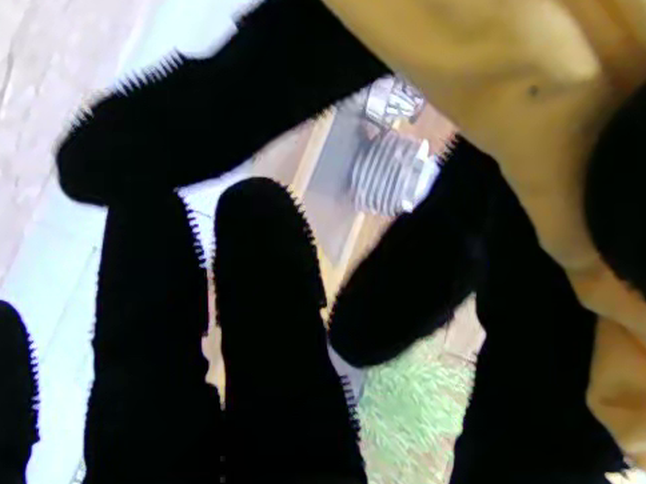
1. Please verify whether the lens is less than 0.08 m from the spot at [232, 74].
No.
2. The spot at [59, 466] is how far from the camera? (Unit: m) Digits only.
0.455
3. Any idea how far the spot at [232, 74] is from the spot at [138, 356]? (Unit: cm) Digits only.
4.9
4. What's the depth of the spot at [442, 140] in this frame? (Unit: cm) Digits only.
53.4
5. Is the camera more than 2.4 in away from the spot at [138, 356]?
Yes.
